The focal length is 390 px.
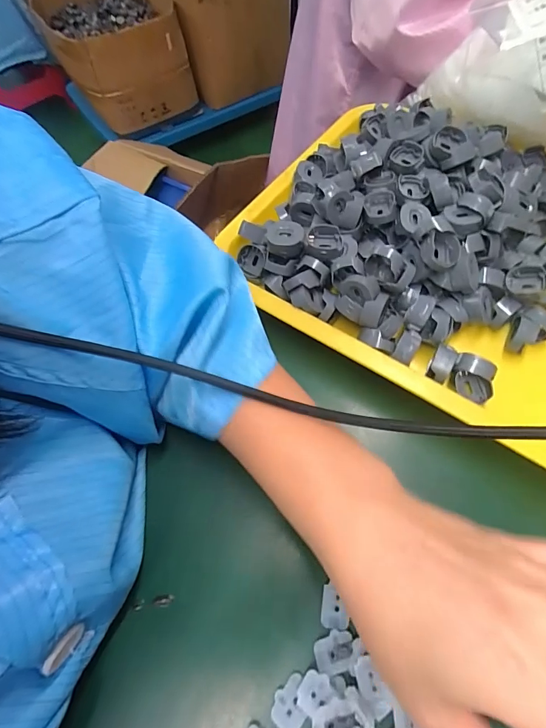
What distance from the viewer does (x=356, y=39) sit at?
1.477ft

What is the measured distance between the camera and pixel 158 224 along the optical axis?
10.51 inches

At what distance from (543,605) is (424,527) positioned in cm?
4.6

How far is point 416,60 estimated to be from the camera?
42.2cm

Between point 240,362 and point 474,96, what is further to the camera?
point 474,96

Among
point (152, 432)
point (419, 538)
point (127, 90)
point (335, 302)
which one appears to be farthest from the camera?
point (127, 90)

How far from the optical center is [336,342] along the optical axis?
0.27 meters

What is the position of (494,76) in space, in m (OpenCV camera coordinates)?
(0.187, -0.244, 0.292)

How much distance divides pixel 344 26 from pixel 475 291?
456 millimetres

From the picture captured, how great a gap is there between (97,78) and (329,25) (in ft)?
3.65

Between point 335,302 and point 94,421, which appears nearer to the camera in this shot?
point 94,421

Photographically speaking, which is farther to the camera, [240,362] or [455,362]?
[455,362]

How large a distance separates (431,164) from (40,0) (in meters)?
1.92

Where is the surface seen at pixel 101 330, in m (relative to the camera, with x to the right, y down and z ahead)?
(-0.088, -0.020, 0.209)

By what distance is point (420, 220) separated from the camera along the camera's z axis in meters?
0.28

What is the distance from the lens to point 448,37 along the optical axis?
0.38 meters

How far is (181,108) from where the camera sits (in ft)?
4.52

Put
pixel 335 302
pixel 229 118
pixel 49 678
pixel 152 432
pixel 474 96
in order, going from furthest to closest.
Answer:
pixel 229 118 → pixel 474 96 → pixel 335 302 → pixel 152 432 → pixel 49 678

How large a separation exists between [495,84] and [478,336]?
0.719ft

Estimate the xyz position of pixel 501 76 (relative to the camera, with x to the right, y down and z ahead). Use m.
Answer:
(0.190, -0.240, 0.286)

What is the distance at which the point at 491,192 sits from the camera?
272 millimetres

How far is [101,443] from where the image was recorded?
0.808ft

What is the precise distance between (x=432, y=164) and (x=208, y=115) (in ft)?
4.97
